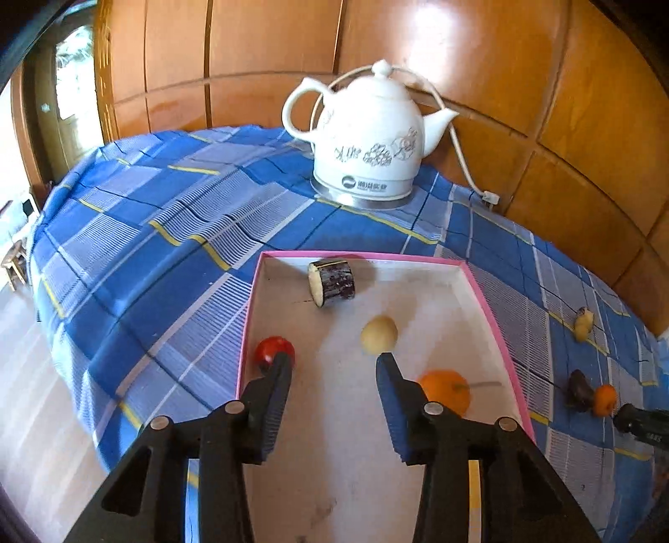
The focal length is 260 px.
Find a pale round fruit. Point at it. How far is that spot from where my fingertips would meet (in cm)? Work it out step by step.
Where the fingertips would meet: pixel (331, 357), depth ~ 13.1 cm
Pale round fruit: pixel (378, 334), depth ~ 18.0 cm
Ahead = object depth - fingertip depth = 18.0 - 13.1 = 4.9 cm
Right of the fingertips ~ 3.3 cm
Down from the fingertips ~ -0.4 cm
Distance = sqrt(ahead**2 + right**2 + down**2) = sqrt(4.9**2 + 3.3**2 + (-0.4)**2) = 5.9 cm
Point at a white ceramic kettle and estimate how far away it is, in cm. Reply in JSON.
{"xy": [368, 141], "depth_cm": 25.9}
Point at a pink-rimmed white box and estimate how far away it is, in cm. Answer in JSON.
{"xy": [446, 313], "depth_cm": 21.6}
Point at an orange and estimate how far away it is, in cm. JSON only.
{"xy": [445, 390], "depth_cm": 13.5}
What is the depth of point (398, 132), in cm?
25.2
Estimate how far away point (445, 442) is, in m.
0.061
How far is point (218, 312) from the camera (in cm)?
19.8
